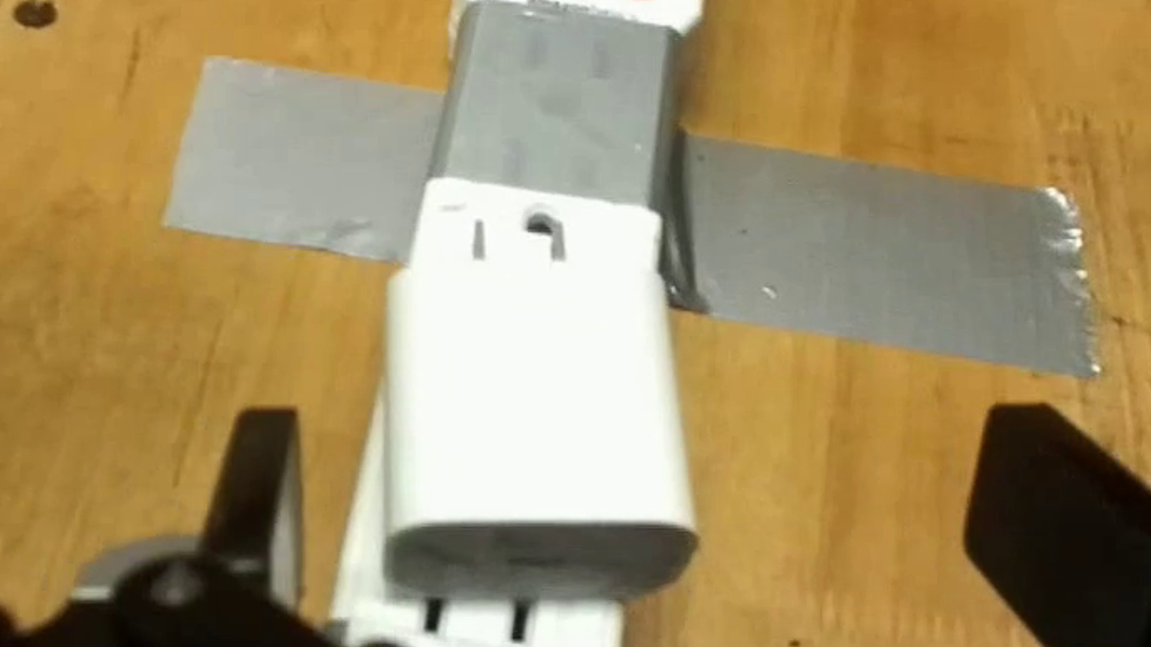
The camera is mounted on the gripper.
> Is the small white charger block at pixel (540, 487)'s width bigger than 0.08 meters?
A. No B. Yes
A
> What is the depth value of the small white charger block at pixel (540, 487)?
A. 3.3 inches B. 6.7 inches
B
